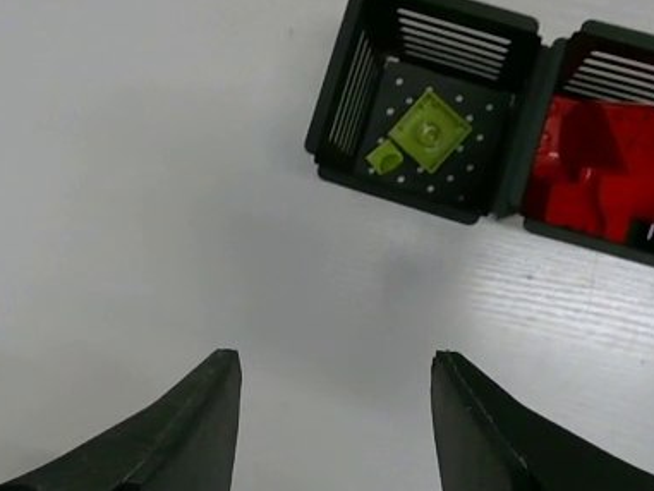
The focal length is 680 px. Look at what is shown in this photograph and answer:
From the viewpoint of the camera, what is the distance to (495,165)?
369mm

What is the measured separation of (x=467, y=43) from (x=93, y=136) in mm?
229

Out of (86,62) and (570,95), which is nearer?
(570,95)

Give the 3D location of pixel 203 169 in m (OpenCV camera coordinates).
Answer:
(-0.072, -0.044, 0.397)

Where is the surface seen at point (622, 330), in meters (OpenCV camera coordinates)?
(0.160, 0.046, 0.359)

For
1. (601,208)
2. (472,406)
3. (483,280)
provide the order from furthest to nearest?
(483,280)
(601,208)
(472,406)

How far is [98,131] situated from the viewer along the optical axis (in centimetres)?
40.8

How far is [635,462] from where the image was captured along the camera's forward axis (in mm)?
357

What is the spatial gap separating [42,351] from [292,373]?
157 millimetres

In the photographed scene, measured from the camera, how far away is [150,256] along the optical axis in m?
0.40

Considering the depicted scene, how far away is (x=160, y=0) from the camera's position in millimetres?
401

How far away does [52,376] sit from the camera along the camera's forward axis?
1.358ft

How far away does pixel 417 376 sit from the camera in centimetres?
37.7

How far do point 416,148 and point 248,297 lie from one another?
12.8 centimetres

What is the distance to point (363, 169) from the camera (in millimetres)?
380

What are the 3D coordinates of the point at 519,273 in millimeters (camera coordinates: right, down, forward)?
(106, 16, 368)

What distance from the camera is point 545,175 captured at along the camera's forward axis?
32.0cm

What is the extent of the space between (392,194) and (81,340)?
0.23 metres

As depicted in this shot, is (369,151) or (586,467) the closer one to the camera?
(586,467)

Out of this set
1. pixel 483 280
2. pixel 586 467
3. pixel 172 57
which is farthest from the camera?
pixel 172 57

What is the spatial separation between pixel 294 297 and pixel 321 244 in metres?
0.03

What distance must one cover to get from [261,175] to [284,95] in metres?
0.05

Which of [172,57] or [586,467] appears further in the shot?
[172,57]
